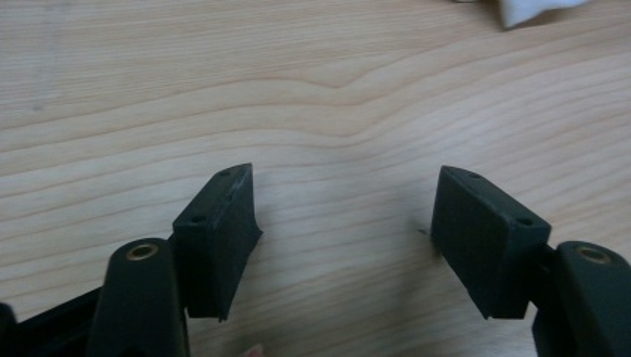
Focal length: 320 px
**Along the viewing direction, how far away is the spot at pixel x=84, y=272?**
About 0.103 meters

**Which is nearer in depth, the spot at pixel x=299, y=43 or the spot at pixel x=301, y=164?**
The spot at pixel x=301, y=164

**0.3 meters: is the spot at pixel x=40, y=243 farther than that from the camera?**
No

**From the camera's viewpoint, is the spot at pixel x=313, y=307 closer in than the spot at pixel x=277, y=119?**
Yes

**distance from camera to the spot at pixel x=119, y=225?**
About 0.111 meters

